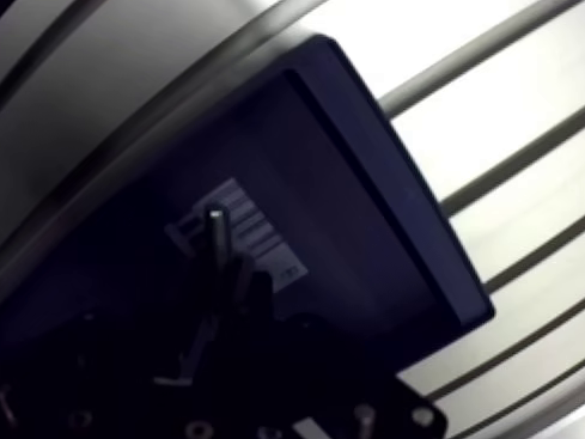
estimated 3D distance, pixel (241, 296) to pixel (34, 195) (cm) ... 10
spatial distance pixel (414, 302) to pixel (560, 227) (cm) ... 8
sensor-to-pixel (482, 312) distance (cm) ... 17
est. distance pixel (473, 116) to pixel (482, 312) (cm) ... 8
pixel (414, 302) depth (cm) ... 19
